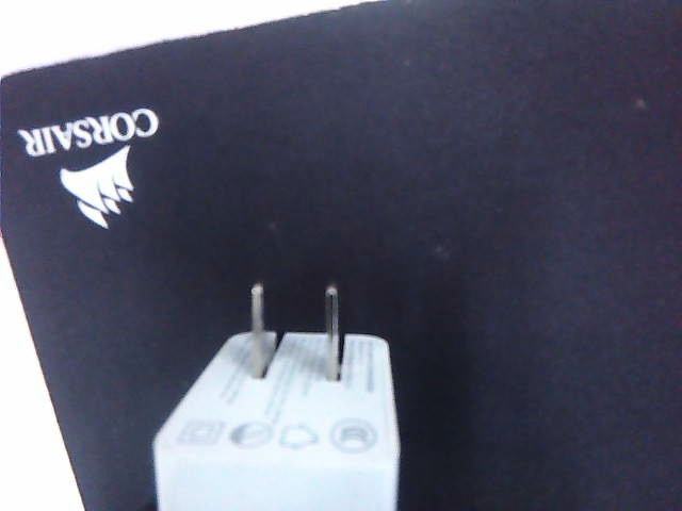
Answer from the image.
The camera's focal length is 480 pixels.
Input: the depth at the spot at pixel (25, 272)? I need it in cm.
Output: 11.0 centimetres
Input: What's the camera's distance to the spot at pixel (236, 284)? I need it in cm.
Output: 10.6 centimetres
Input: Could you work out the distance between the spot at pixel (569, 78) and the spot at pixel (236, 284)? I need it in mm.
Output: 79 millimetres
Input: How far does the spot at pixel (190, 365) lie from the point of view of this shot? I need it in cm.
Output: 11.1 centimetres
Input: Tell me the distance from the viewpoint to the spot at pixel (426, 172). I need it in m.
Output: 0.098 metres
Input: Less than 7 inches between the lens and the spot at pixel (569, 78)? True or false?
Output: True
